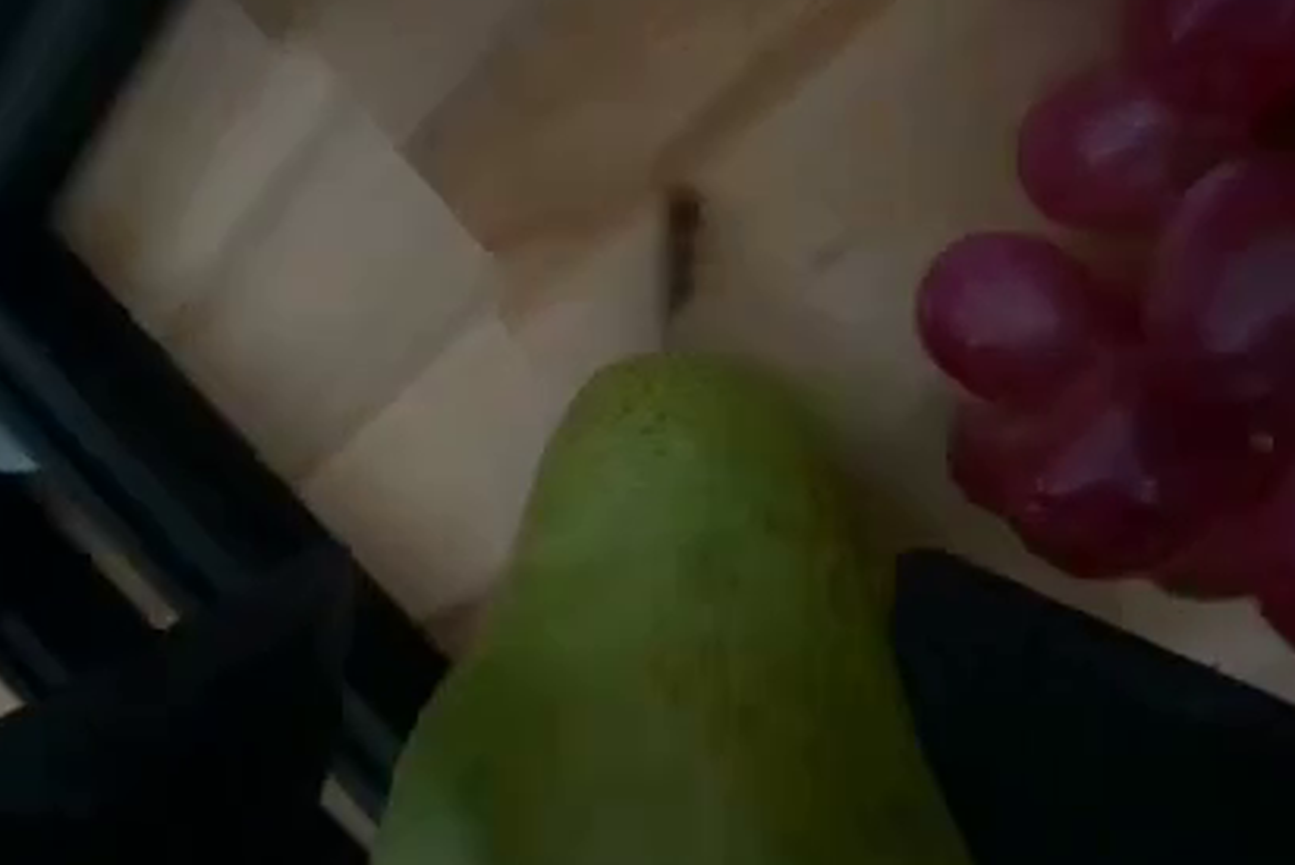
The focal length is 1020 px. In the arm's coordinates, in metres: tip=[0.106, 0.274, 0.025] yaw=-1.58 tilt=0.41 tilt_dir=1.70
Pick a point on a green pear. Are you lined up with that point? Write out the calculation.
Green pear: at (686, 699)
Where the gripper would land: (644, 603)
Gap right in the picture ~ 0.010 m
Gap up in the picture ~ 0.002 m
Picture right, in the arm's axes = (cos(yaw), sin(yaw)) = (cos(-1.58), sin(-1.58)) = (-0.009, -1.000)
Picture up, in the arm's axes = (-sin(yaw), cos(yaw)) = (1.000, -0.009)
Move = gap right * picture right + gap up * picture up = 0.010 * (-0.009, -1.000) + 0.002 * (1.000, -0.009) = (0.002, -0.010) m
Target = tip + move = (0.106, 0.274) + (0.002, -0.010) = (0.108, 0.264) m
Distance to move = sqrt(0.002**2 + (-0.010)**2) = 0.010 m
Lined up (within 0.02 m)? 0.010 < 0.02, so yes
